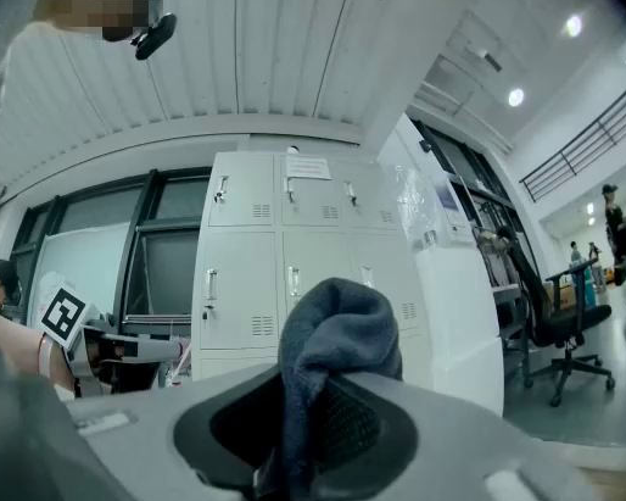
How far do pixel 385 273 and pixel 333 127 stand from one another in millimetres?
1792

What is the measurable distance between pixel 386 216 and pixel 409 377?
73.9 centimetres

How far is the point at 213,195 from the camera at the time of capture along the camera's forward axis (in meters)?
0.743

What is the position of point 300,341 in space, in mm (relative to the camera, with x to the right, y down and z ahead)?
(-6, 47, 87)

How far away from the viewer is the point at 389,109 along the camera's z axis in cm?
146.6

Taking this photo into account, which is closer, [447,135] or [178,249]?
[178,249]

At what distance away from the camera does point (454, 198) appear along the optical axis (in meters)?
2.074

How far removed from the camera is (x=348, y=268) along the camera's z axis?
73.1 centimetres

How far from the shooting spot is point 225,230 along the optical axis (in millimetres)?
685

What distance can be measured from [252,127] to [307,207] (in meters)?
1.436

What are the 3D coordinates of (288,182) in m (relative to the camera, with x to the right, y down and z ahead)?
(-0.116, -0.328, 0.857)

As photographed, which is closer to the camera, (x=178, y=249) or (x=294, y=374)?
(x=294, y=374)

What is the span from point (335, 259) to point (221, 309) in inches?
18.45

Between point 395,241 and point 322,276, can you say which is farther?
point 395,241

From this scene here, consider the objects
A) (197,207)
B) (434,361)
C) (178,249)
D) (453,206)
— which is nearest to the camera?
(434,361)

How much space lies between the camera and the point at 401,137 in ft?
7.917

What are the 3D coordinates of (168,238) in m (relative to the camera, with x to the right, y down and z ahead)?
(-1.325, -0.141, 1.424)

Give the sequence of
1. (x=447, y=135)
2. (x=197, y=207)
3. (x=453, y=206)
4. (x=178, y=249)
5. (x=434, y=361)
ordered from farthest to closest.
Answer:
(x=447, y=135), (x=453, y=206), (x=197, y=207), (x=178, y=249), (x=434, y=361)

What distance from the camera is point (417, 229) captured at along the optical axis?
3.067ft

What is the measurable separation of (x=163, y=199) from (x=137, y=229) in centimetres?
51.9

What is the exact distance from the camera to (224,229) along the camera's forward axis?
0.685 metres

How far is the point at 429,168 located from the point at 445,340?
7.834 feet

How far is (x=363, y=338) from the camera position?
92 millimetres
